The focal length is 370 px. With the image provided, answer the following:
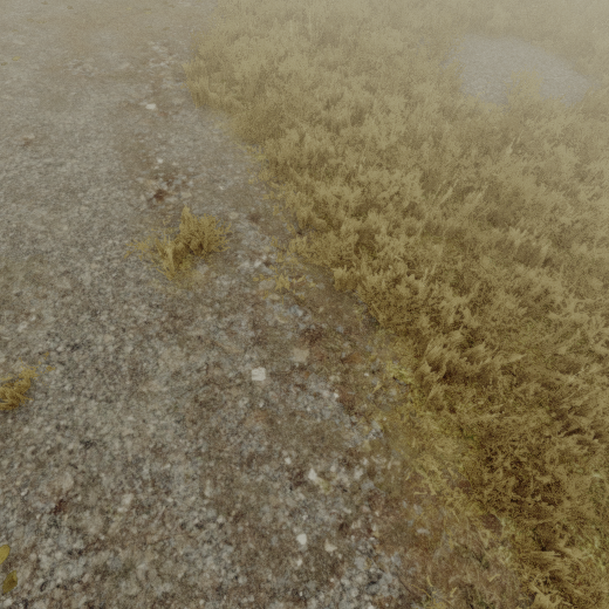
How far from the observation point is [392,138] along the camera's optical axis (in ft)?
17.4

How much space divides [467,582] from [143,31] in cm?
994

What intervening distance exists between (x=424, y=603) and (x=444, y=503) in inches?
29.0

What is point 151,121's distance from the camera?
584 centimetres

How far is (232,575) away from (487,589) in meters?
1.92

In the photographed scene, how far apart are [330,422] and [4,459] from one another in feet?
9.06

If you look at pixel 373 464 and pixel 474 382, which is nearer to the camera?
pixel 373 464

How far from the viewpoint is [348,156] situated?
5.13 metres

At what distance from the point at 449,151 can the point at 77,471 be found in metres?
5.46

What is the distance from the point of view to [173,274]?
415 centimetres

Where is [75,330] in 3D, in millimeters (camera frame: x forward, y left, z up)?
(3665, 2308, -272)

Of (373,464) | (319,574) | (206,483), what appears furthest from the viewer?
(373,464)

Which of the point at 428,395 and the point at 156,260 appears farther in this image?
the point at 156,260

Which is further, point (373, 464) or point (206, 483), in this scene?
point (373, 464)

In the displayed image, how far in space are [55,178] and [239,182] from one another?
2.41 metres

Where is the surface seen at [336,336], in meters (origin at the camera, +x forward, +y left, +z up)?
(3.93, -0.33, -0.35)

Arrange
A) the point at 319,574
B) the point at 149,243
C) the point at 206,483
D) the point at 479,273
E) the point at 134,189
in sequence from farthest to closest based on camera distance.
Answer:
the point at 134,189 > the point at 149,243 > the point at 479,273 > the point at 206,483 > the point at 319,574

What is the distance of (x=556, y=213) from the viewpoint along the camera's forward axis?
4749mm

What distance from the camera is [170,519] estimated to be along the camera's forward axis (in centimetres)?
281

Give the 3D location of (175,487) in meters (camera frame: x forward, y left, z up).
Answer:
(2.95, 1.06, -1.50)

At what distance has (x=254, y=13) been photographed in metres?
8.20

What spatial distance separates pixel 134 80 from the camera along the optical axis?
21.3 feet

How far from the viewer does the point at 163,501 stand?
288cm
